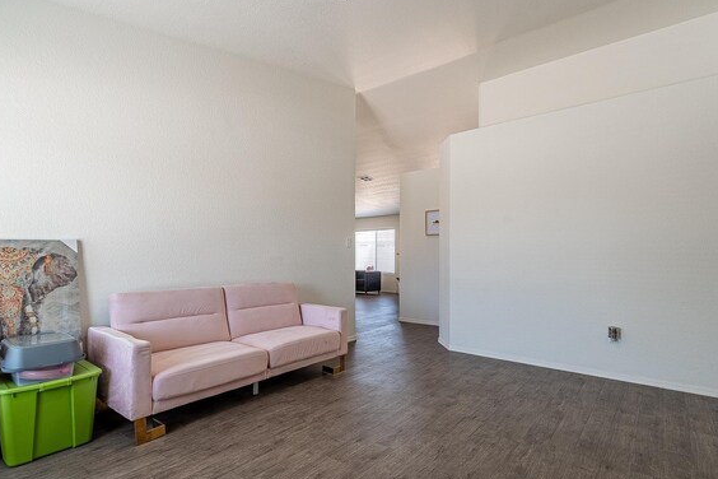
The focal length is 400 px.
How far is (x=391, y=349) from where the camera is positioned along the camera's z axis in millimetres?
4574

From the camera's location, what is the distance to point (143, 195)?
3.31 meters

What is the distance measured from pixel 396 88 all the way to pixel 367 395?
3.66m

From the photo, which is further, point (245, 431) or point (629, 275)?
point (629, 275)

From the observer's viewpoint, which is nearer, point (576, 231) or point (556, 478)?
point (556, 478)

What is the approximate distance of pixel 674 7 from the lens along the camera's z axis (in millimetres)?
3120

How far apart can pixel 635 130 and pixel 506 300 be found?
193 cm

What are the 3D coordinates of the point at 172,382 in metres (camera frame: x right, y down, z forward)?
(-1.18, 0.91, 2.57)

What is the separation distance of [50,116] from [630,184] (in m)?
4.59

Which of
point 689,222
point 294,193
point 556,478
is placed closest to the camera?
point 556,478

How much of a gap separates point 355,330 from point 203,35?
3873mm

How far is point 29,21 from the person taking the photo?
2.82 meters

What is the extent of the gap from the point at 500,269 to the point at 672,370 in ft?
5.32

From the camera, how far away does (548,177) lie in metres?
3.81

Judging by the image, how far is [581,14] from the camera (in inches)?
128

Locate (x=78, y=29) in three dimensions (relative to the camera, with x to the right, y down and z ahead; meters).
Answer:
(-2.09, -1.56, 3.01)

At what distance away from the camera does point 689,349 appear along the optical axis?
308 centimetres

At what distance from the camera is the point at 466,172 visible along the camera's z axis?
4367 millimetres

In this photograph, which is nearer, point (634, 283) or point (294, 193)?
point (634, 283)

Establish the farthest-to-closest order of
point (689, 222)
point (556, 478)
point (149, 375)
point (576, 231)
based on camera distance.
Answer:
1. point (576, 231)
2. point (689, 222)
3. point (149, 375)
4. point (556, 478)

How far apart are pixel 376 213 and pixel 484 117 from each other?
714cm

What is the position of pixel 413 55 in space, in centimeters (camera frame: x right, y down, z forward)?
(55, -187, 400)

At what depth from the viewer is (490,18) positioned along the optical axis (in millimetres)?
3300
